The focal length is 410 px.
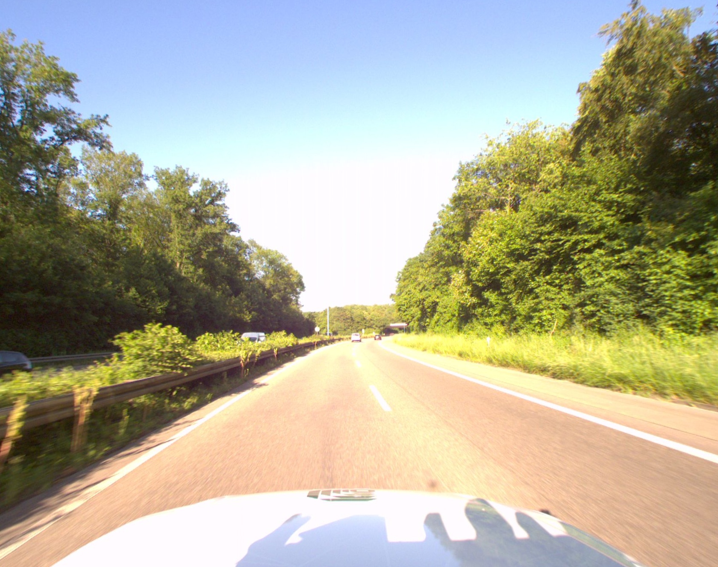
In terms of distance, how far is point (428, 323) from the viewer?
60060 millimetres

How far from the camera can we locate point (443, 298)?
5221 cm

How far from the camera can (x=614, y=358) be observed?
1364 centimetres

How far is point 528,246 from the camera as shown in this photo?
943 inches

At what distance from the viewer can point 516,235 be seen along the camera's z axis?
1021 inches

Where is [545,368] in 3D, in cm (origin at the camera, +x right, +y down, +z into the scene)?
(679, 315, 1539)

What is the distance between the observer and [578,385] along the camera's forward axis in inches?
495

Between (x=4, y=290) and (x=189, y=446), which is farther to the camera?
(x=4, y=290)

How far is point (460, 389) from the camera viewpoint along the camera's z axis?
11772 mm

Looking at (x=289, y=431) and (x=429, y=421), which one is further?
(x=429, y=421)

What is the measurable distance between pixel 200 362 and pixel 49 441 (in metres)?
4.97

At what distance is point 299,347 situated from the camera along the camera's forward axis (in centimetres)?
3502

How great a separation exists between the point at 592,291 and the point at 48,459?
2043 cm

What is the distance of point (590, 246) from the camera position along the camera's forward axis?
20.2 metres

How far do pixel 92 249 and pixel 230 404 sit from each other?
53.5 meters

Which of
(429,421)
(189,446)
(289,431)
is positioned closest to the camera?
(189,446)

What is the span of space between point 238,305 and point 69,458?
2844 inches

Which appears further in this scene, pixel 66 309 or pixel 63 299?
pixel 66 309

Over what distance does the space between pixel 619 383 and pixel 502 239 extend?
1844 cm

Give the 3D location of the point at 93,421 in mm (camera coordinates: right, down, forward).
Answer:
(-4152, 2113, 6035)

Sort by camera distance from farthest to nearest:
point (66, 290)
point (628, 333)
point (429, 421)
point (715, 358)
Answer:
1. point (66, 290)
2. point (628, 333)
3. point (715, 358)
4. point (429, 421)

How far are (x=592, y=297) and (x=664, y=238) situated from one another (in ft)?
15.4

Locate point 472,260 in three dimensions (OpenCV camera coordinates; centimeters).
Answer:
(837, -151, 3192)
